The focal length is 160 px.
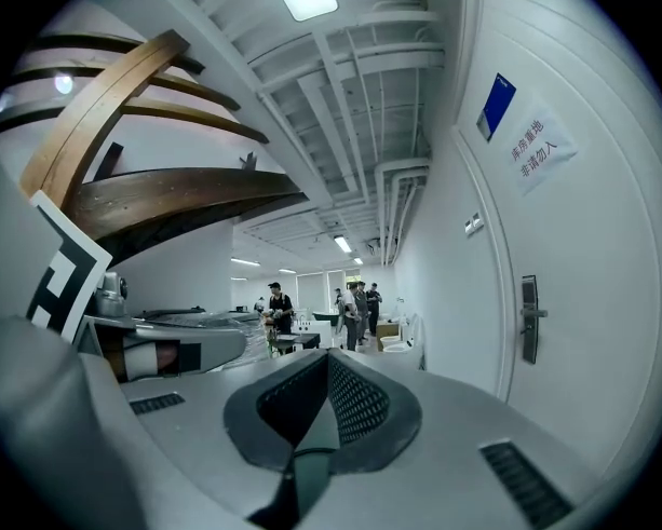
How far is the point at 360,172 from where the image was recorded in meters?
1.401

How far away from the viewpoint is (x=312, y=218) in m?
2.571

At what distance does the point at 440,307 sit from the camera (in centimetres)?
152.0

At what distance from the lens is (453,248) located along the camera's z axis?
1.112 m

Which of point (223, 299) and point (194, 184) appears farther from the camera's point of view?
point (223, 299)

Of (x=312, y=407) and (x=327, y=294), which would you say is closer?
(x=312, y=407)

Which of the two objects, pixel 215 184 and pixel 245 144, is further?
pixel 245 144

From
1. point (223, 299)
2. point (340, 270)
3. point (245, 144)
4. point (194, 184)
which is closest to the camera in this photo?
point (194, 184)

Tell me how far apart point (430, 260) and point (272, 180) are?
72.75 inches

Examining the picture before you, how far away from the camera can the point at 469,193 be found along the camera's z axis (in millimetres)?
741

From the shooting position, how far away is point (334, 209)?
6.727 ft

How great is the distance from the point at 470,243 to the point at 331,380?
116.8 centimetres

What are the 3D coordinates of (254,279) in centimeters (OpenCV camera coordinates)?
(-223.6, 40.8, 447.8)

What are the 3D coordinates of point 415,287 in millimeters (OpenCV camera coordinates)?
(1484, 397, 2680)

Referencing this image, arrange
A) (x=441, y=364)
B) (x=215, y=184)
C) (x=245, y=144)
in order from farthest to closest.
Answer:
(x=245, y=144) → (x=441, y=364) → (x=215, y=184)

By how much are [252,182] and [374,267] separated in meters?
4.192

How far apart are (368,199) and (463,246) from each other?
47.33 inches

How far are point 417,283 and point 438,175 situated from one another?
6.006 ft

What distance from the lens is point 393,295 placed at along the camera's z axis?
4.541 meters

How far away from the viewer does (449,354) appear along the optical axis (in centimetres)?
121.8

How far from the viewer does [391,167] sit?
127.5 centimetres

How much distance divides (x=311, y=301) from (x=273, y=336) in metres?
2.731

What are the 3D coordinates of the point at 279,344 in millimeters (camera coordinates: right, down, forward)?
(-727, 1126, 2096)
